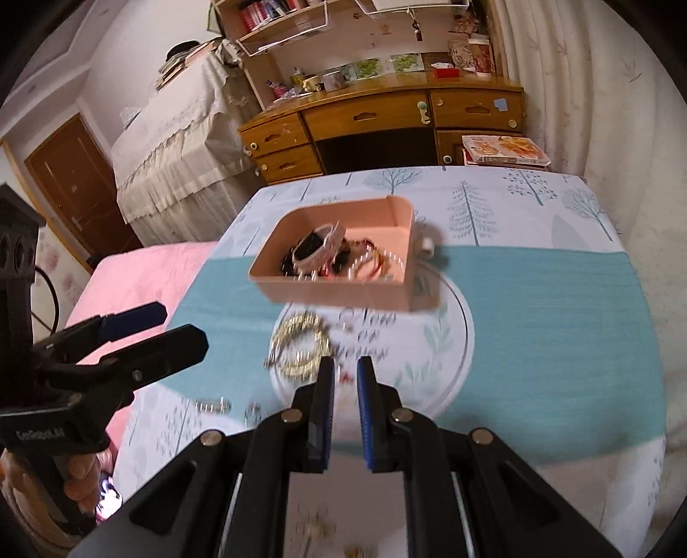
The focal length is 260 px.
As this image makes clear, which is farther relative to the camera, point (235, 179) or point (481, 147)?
point (235, 179)

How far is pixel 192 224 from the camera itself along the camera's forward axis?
1412 mm

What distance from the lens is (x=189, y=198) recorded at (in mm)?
1266

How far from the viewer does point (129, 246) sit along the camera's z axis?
217.4 centimetres

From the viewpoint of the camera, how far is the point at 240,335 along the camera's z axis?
0.973 feet

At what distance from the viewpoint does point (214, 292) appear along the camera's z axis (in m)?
0.37

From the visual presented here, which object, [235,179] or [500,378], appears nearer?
[500,378]

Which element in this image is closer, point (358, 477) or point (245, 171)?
point (358, 477)

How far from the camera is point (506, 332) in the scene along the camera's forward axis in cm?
20.4

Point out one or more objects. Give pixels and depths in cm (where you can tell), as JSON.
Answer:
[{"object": "bench", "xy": [536, 300], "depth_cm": 21.0}, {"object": "lace-edged cover", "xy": [171, 142]}, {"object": "brown door", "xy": [72, 180]}, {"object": "wooden desk", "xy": [386, 125], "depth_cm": 81.6}]

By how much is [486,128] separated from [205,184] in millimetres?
1315

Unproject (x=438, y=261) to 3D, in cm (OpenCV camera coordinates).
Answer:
(10.3, -3.8, 27.5)

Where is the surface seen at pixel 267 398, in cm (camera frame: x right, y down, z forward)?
(-7.5, 10.1, 23.7)

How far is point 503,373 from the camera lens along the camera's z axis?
0.18m

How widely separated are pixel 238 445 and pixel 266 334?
225 mm

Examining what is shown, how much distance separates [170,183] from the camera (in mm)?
1197

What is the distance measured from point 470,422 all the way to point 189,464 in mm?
193

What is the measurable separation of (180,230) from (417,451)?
6.182 ft
